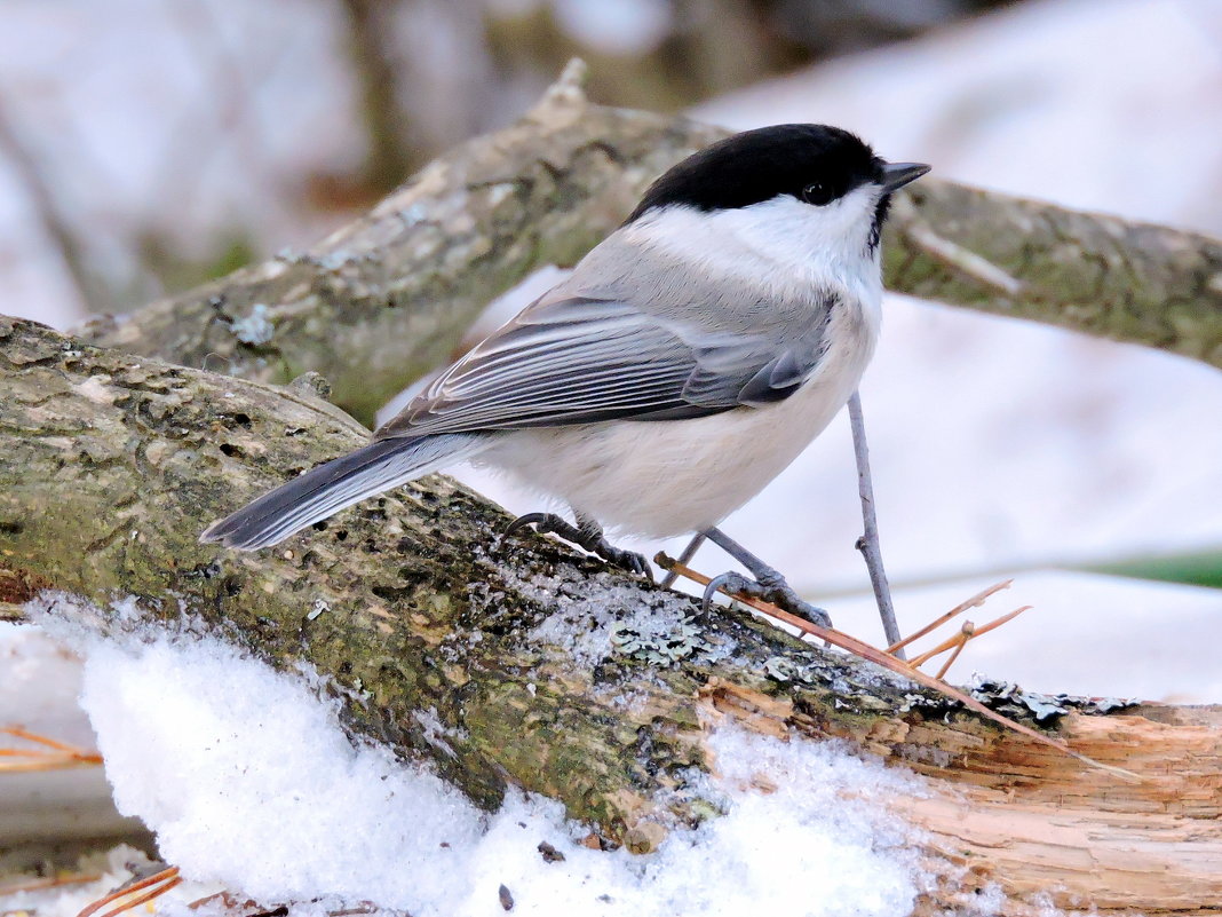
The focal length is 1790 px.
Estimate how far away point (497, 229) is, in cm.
31.4
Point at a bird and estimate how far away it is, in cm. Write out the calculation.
Location: (655, 358)
Endpoints: (200, 539), (929, 167)
Size in pixels = √((929 - 200)² + (539 - 167)²) = 818 px
Physical size ≈ 11.2 cm
Distance from the camera = focal length × physical size / size in pixels = 1790 × 11.2 / 818 = 24.5 cm
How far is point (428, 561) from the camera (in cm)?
22.1
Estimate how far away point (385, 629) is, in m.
0.212
